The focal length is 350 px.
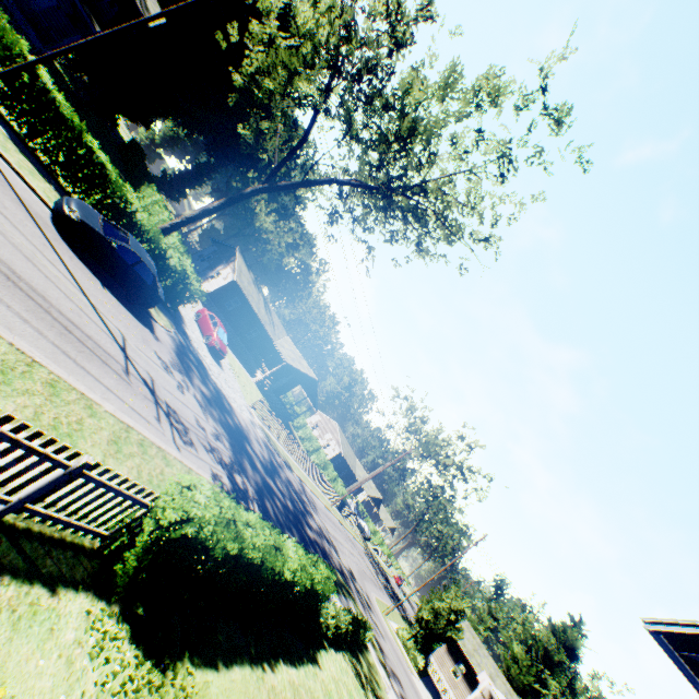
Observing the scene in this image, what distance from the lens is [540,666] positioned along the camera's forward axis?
150 feet

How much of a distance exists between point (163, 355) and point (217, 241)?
33262 mm

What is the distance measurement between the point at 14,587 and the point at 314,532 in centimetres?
2146

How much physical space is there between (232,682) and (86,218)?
14.5 m

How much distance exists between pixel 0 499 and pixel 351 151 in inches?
984

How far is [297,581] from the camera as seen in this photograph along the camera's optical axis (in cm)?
940

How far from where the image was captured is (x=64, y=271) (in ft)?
35.5

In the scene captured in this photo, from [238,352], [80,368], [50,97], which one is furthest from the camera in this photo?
[238,352]

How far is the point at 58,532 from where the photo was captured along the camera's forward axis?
17.6 ft

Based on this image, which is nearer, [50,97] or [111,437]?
[111,437]

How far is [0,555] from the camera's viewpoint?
4414mm

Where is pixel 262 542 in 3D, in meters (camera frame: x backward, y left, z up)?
(-7.94, 1.97, -4.38)

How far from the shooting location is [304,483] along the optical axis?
3209 cm

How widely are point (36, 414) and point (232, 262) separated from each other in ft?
122

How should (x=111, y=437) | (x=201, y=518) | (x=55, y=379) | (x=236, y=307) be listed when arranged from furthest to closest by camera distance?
(x=236, y=307), (x=111, y=437), (x=55, y=379), (x=201, y=518)

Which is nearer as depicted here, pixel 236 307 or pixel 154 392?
pixel 154 392

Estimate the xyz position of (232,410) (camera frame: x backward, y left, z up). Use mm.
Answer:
(-21531, 7233, -3734)

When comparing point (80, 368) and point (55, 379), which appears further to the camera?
point (80, 368)

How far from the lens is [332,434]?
218ft

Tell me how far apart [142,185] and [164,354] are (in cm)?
2933

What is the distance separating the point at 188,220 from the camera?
65.4 ft

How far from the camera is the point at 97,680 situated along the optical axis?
4594 millimetres

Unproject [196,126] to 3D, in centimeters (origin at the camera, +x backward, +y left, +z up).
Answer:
(-5759, 2529, 3681)
